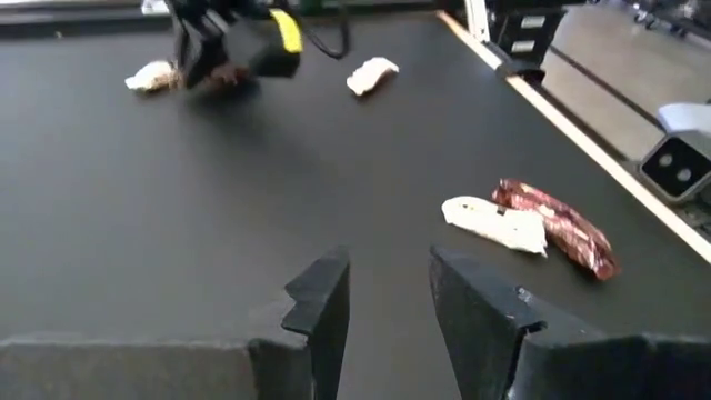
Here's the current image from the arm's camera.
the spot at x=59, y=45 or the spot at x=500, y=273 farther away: spot at x=59, y=45
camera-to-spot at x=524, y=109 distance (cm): 40
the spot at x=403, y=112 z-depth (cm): 38
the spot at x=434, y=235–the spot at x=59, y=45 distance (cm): 50
